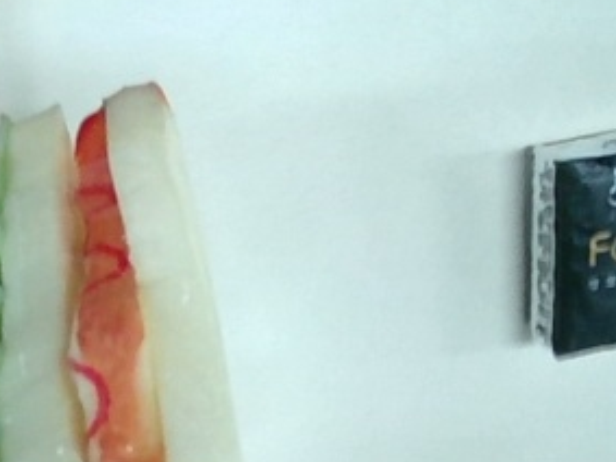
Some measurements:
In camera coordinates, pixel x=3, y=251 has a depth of 133 mm.
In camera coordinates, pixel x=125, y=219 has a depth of 133 mm.
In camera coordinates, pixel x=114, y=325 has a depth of 124 mm.
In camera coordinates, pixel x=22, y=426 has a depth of 118 mm.
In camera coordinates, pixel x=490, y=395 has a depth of 332 mm.
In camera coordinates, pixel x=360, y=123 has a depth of 292 mm.
